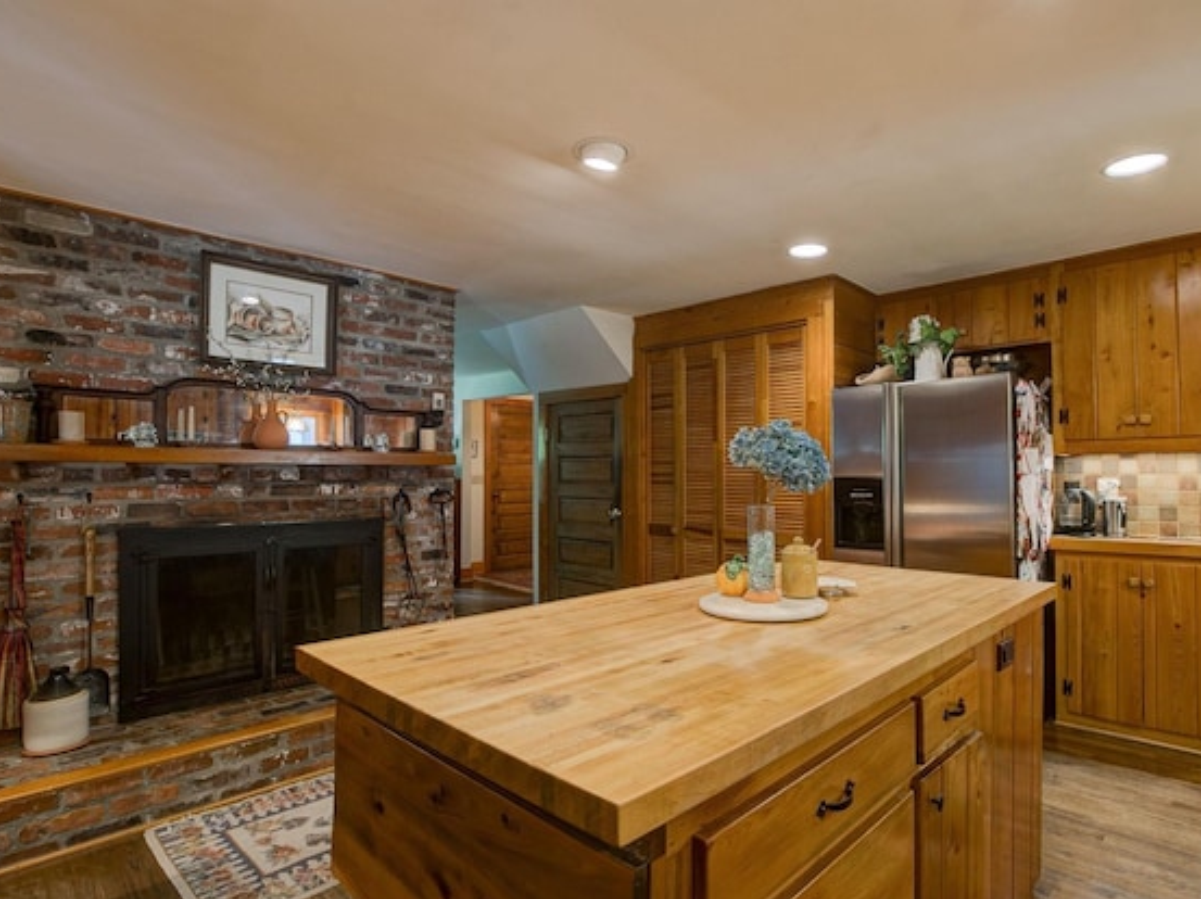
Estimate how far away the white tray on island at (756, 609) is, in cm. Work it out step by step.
Edge pixels: (698, 606), (827, 611)
Real size ≈ 30.2 cm
Size in pixels = √((827 - 698)² + (611 - 606)²) = 129 px
Focal length ≈ 680 px
Depth = focal length × real size / size in pixels = 680 × 30.2 / 129 = 159.2 cm
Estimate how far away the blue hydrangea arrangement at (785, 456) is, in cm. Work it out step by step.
Edge pixels: (736, 432), (830, 479)
Real size ≈ 27.0 cm
Size in pixels = √((830 - 736)² + (479 - 432)²) = 105 px
Depth = focal length × real size / size in pixels = 680 × 27.0 / 105 = 174.9 cm
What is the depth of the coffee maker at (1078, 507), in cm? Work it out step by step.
Edge pixels: (1076, 481), (1076, 534)
Real size ≈ 27.7 cm
Size in pixels = 534 - 481 = 53 px
Depth = focal length × real size / size in pixels = 680 × 27.7 / 53 = 355.4 cm
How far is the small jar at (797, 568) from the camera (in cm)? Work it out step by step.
Edge pixels: (799, 536), (799, 599)
Real size ≈ 15.9 cm
Size in pixels = 599 - 536 = 63 px
Depth = focal length × real size / size in pixels = 680 × 15.9 / 63 = 171.6 cm
